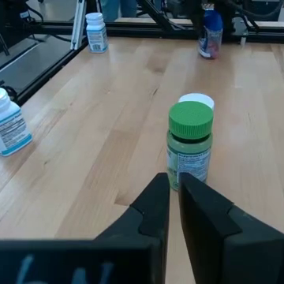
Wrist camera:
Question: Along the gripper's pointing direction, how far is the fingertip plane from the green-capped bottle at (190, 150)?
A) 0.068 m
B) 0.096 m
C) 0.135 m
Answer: C

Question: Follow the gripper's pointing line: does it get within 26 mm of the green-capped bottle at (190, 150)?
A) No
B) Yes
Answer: A

